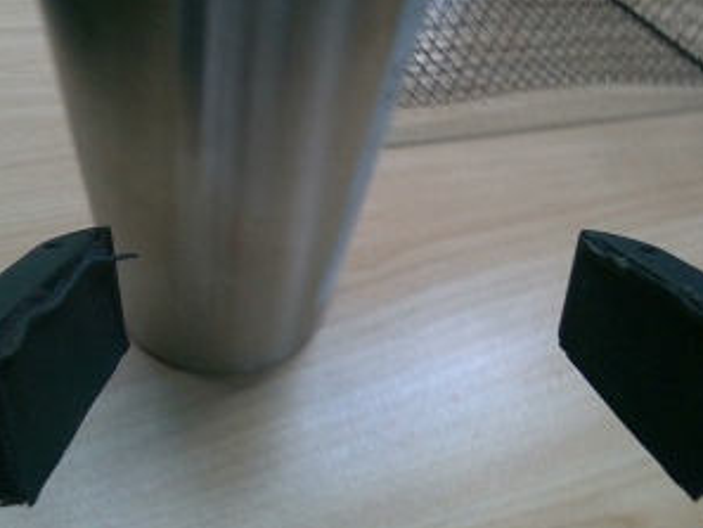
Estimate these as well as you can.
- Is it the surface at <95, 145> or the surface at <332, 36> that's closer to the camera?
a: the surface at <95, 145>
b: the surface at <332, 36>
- b
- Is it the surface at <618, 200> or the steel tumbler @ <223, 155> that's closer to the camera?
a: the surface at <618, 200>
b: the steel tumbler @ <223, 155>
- b
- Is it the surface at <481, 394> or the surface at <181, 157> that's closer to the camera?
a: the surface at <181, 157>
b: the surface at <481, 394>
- a
